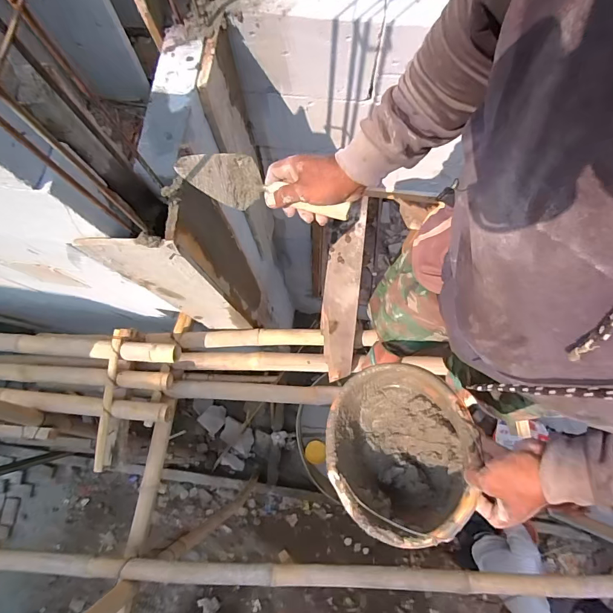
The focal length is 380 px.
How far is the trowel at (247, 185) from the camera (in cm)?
59.6
